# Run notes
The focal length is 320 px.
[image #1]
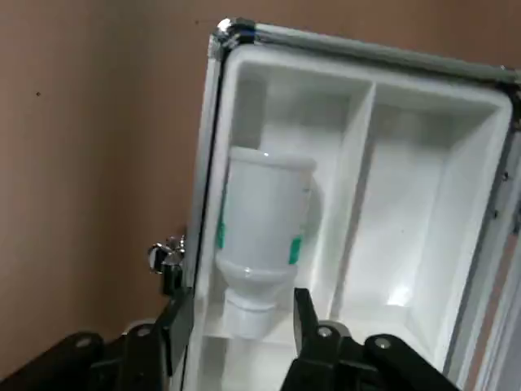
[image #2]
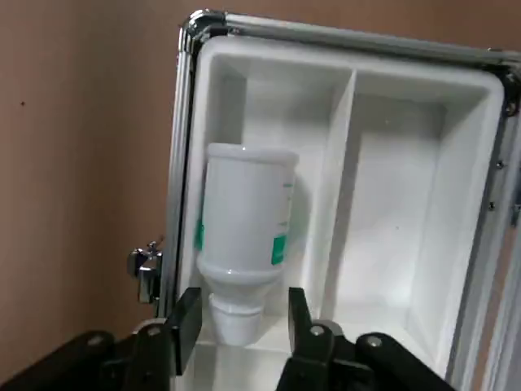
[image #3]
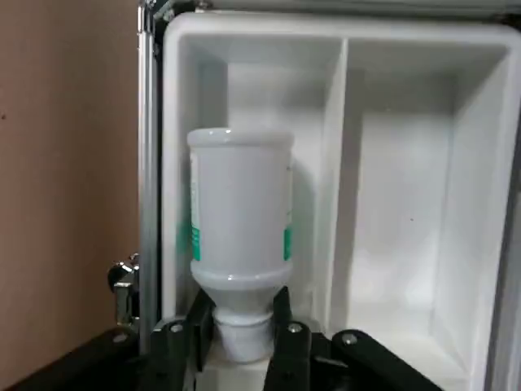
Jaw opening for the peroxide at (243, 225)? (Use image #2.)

Looks like 43 mm.

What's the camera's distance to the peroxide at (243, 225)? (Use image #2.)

That's 143 mm.

